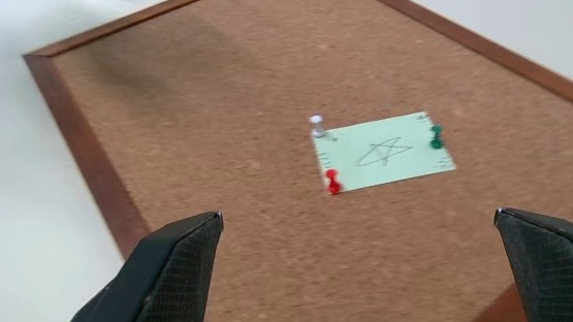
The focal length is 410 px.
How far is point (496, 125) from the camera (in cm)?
25.7
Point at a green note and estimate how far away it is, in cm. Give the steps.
Position in the image: (381, 151)
Edges: (318, 162), (441, 142)
Apparent span = √((441 - 318)² + (162 - 142)²) = 125 px
True span ≈ 7.6 cm
Distance from the camera = focal length · true span / apparent span = 410 · 7.6 / 125 = 24.9 cm
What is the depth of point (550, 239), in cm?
8.0
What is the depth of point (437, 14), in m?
0.341
